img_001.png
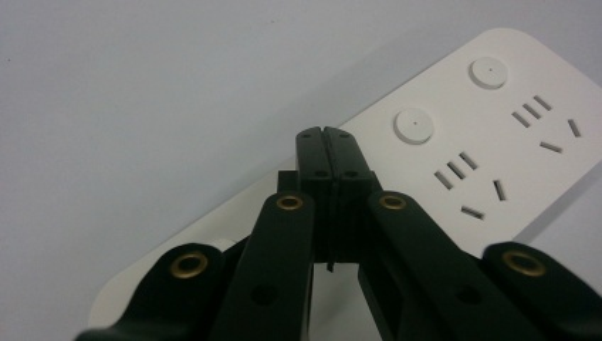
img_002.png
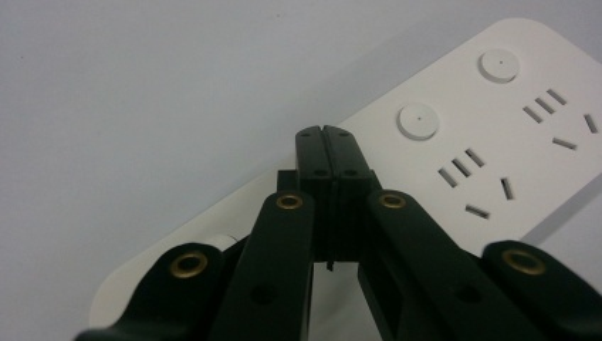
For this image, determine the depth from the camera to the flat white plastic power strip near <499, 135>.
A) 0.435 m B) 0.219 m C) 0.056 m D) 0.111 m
D
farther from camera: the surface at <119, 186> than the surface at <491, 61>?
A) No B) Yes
B
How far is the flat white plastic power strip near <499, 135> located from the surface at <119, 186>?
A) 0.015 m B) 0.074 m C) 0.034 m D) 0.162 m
D
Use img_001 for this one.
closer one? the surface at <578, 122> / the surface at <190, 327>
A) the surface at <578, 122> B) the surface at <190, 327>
B
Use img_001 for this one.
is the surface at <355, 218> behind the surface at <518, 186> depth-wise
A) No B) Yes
A
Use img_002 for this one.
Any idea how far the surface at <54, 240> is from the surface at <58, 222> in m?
0.008 m
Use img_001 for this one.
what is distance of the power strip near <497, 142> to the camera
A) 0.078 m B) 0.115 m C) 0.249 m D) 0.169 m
B
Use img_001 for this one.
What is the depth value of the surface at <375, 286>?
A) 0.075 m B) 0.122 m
A
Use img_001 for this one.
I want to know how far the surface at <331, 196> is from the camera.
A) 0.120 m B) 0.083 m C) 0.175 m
B
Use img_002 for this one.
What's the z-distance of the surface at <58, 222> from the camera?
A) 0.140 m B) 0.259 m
A
